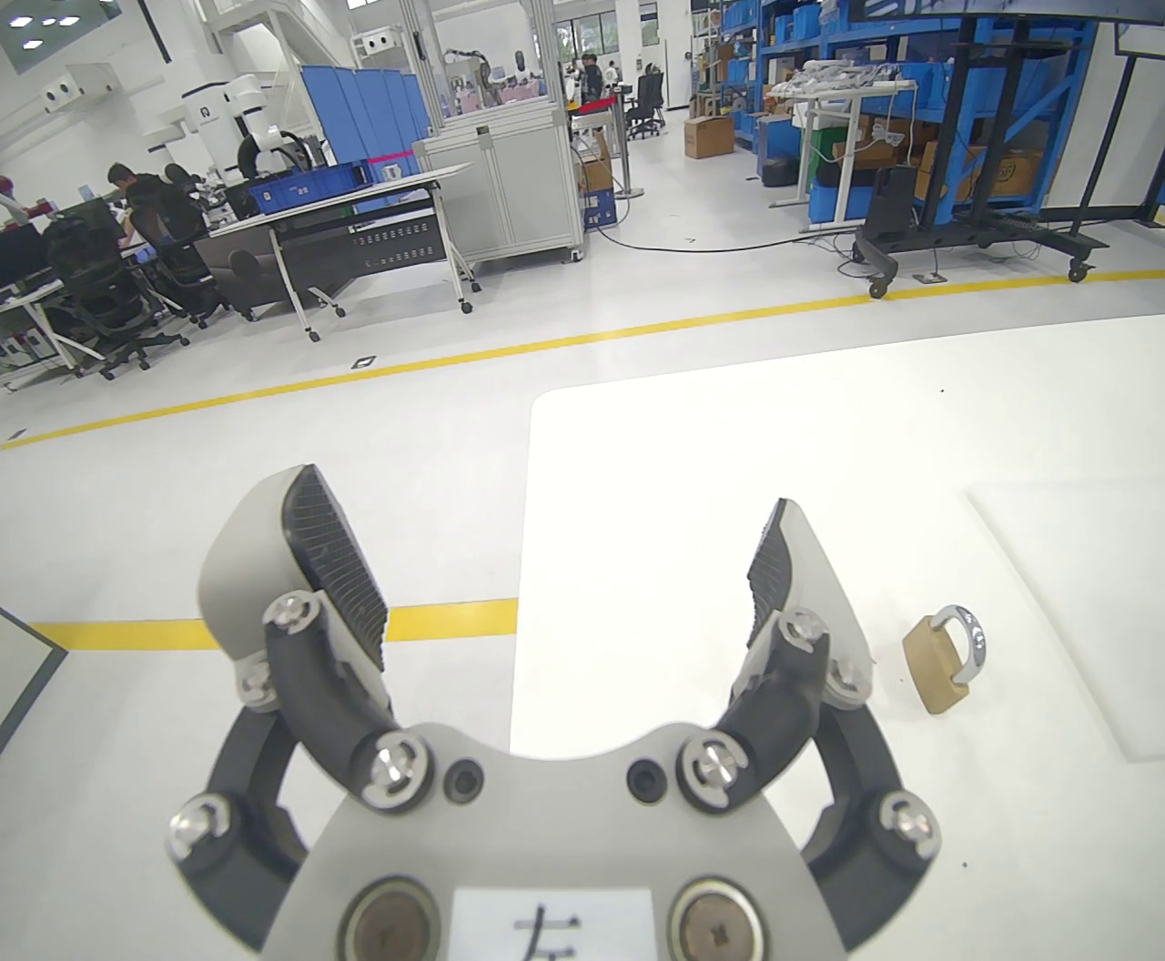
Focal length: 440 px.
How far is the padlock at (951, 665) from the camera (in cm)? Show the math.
True size ~ 4.3 cm
Edges: (929, 616), (966, 695)
Size in pixels = sqrt((966 - 929)**2 + (695 - 616)**2) = 87 px
Distance from the camera = focal length * true size / size in pixels = 440 * 4.3 / 87 = 21.7 cm
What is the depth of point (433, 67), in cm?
221.5
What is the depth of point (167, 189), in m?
2.58
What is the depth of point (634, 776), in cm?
6.1
